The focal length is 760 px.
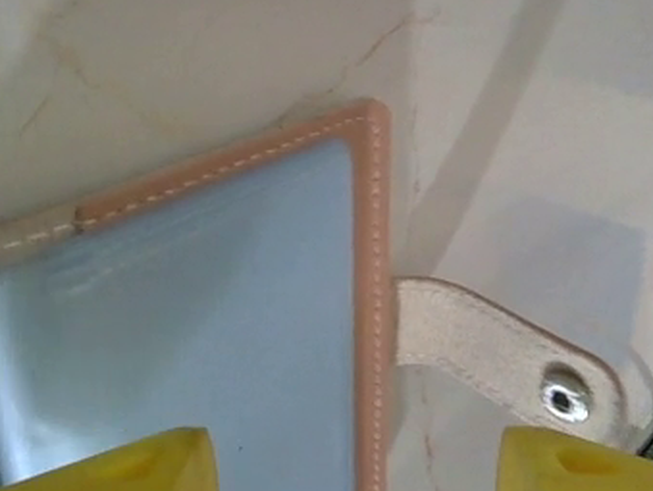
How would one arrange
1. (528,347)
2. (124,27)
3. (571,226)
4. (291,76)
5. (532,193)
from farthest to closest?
(571,226), (532,193), (528,347), (291,76), (124,27)

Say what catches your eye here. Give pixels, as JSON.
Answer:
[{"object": "clear pocket", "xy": [208, 339]}]

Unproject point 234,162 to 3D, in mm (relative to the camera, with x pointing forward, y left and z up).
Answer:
(111, 14, 12)

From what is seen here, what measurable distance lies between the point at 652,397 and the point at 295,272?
0.286 meters

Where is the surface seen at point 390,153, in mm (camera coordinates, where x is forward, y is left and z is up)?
(141, -12, 17)

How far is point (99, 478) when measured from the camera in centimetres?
7.9

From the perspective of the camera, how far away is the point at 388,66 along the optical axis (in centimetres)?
13.3

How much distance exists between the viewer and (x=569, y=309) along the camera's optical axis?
0.237 meters

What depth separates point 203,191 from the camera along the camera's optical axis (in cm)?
10.6

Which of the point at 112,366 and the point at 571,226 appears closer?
the point at 112,366

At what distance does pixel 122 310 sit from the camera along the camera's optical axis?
0.099 metres

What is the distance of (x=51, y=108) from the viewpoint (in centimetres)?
8.9

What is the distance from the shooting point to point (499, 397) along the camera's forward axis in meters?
0.149

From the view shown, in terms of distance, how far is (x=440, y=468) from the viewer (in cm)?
20.2

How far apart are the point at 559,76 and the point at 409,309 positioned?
7.2cm

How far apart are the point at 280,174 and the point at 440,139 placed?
0.049m

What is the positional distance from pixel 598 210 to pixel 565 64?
0.063m

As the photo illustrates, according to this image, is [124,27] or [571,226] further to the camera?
[571,226]
